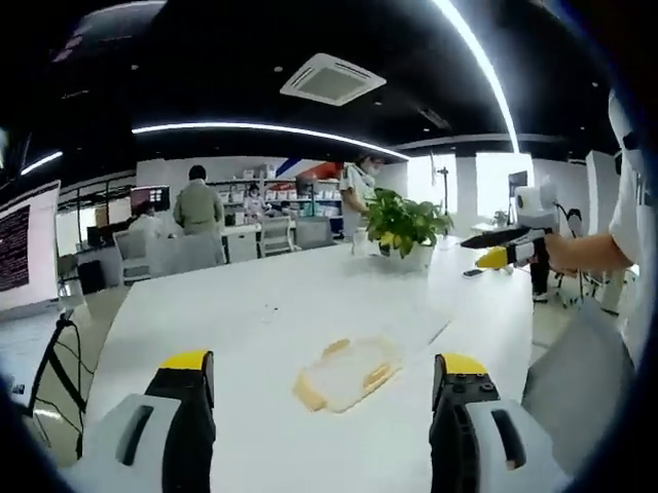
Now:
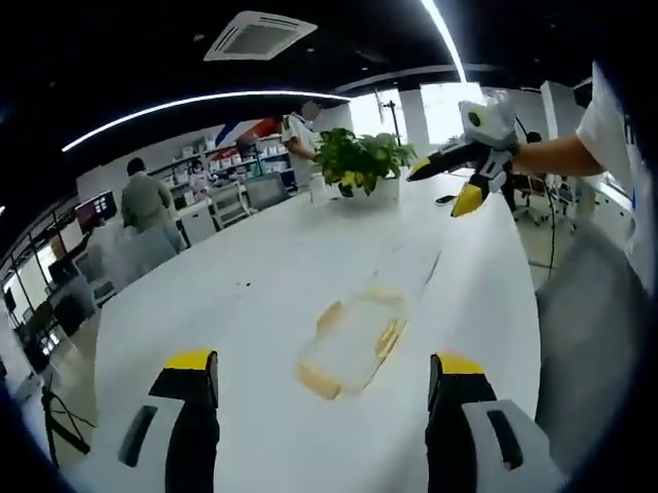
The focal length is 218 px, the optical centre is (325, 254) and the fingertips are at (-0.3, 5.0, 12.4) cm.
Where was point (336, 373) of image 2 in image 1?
[326, 393]
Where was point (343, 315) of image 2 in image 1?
[347, 350]
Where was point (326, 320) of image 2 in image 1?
[331, 351]
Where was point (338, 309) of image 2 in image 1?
[345, 345]
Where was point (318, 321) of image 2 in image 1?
[324, 350]
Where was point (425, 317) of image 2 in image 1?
[417, 369]
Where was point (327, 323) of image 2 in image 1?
[332, 352]
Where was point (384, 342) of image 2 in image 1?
[373, 378]
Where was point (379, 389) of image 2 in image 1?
[360, 414]
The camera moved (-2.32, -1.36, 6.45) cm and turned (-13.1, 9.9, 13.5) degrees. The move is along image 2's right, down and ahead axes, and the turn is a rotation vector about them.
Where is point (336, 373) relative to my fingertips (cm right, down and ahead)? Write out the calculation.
Match in image 1: (326, 393)
Lens distortion: too large to triangulate
Estimated depth ≈ 25.1 cm
Right of the camera ≈ 1.5 cm
Down from the camera ≈ 15.4 cm
From the fingertips = (right, down, depth) − fingertips = (1.5, 15.4, 25.1) − (-0.3, 5.0, 12.4) = (1.8, 10.4, 12.7) cm
Between the fingers? no
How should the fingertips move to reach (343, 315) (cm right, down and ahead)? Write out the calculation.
Match in image 1: (347, 350)
Lens distortion: too large to triangulate
Estimated depth ≈ 34.7 cm
Right of the camera ≈ 3.0 cm
Down from the camera ≈ 10.1 cm
From the fingertips = (right, down, depth) − fingertips = (3.0, 10.1, 34.7) − (-0.3, 5.0, 12.4) = (3.3, 5.1, 22.3) cm
Between the fingers? no
